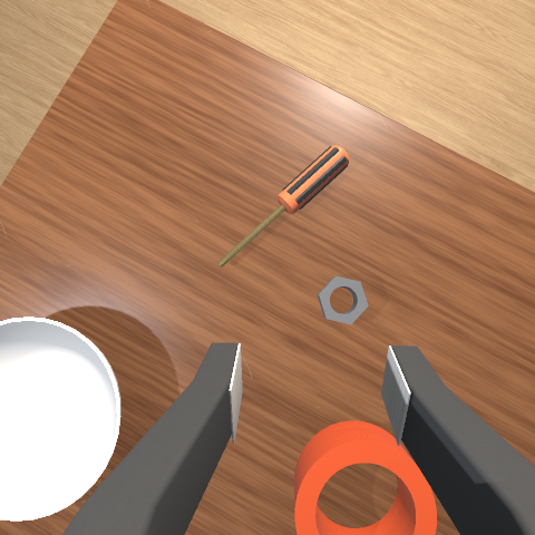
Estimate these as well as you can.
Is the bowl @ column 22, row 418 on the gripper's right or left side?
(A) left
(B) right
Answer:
(A) left
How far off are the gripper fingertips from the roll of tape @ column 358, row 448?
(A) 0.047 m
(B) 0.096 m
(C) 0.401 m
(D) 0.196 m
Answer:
(D) 0.196 m
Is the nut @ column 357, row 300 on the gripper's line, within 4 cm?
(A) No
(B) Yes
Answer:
(A) No
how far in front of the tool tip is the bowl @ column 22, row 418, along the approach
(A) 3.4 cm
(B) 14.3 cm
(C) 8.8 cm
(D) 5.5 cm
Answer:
(B) 14.3 cm
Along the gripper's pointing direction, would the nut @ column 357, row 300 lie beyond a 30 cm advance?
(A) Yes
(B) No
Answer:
(B) No
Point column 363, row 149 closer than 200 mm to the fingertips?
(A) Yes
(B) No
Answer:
(B) No
